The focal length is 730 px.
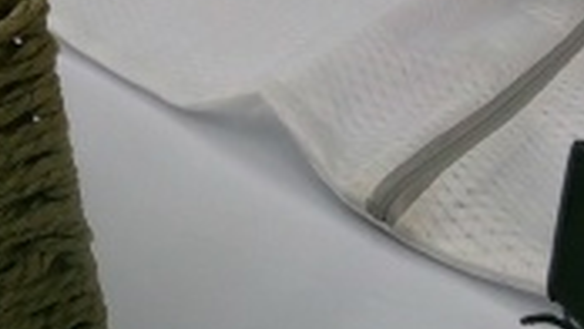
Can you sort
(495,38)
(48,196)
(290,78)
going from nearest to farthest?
(48,196) < (290,78) < (495,38)

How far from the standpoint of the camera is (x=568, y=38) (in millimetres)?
353

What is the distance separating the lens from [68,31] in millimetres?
345

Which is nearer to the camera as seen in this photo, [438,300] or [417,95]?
[438,300]

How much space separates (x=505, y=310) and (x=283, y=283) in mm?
65

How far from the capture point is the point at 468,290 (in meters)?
0.23

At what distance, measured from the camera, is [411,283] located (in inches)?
9.22

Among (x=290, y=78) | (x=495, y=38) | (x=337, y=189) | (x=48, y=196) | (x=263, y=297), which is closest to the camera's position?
(x=48, y=196)

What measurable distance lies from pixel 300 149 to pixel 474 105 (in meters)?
0.08

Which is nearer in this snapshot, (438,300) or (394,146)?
(438,300)

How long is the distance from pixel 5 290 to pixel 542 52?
27.1 centimetres

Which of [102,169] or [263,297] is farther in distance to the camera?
[102,169]

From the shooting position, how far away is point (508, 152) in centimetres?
28.5

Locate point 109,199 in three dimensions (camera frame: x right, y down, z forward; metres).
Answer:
(-0.066, 0.013, 0.255)

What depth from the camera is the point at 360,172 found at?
0.27 metres

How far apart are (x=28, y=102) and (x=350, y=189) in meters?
0.15

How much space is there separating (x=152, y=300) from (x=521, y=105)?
174 mm

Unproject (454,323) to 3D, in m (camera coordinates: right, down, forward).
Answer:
(0.046, 0.046, 0.223)

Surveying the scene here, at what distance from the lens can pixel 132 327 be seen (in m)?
0.21

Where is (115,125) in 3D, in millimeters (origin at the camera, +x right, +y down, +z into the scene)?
(-72, -16, 289)

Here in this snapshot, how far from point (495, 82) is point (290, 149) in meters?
0.10

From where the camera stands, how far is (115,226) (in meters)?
0.24

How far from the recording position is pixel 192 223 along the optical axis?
0.25 m
